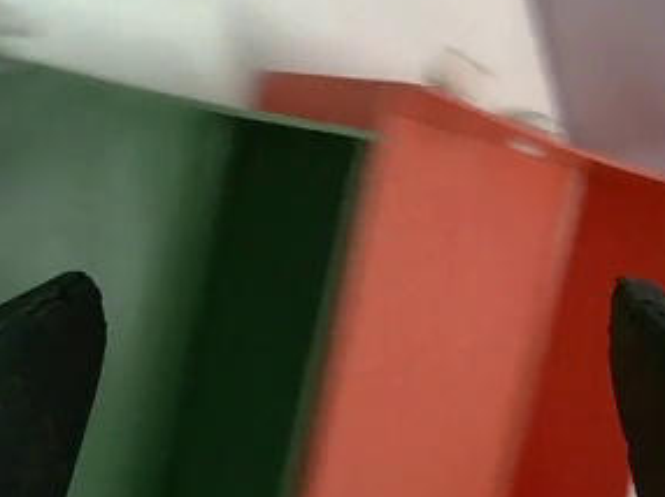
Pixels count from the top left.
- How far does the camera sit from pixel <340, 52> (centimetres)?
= 30.3
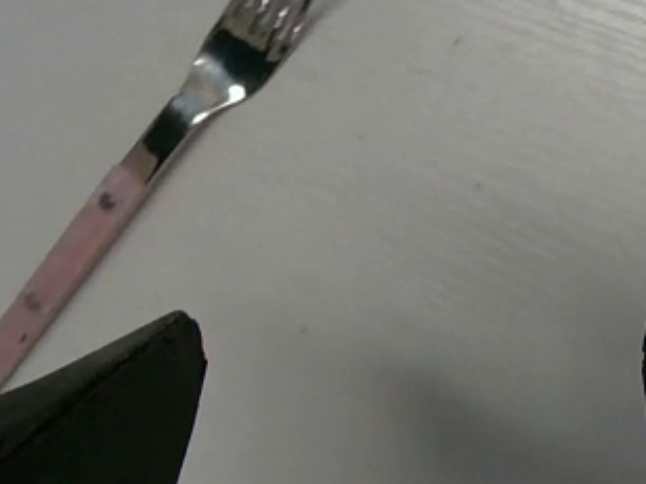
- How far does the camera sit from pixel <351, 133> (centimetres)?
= 24.6
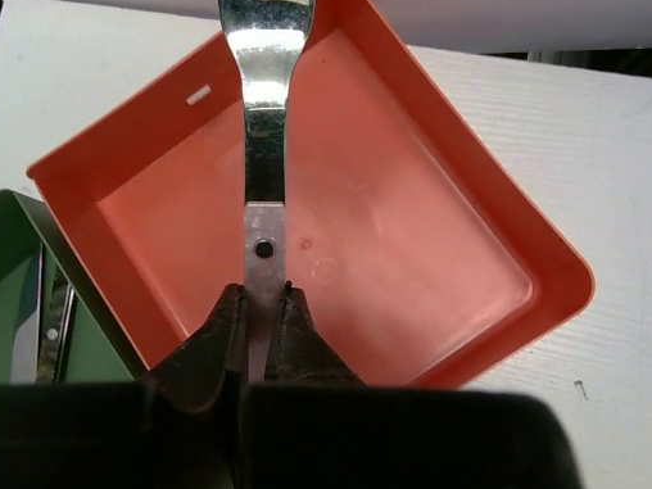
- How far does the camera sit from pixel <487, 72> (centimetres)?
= 29.0
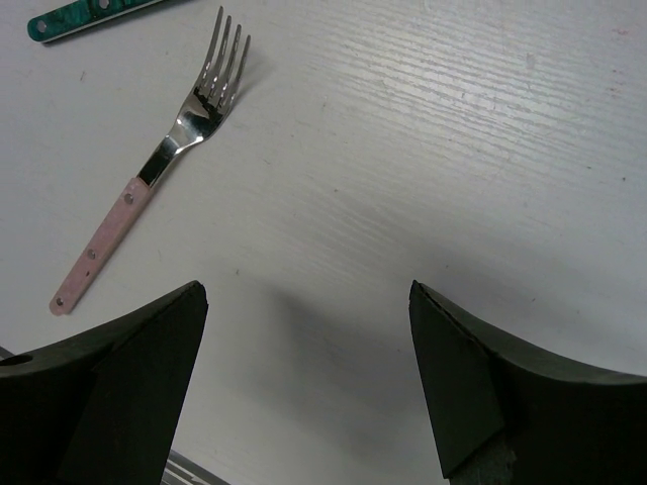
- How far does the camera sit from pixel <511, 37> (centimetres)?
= 16.5
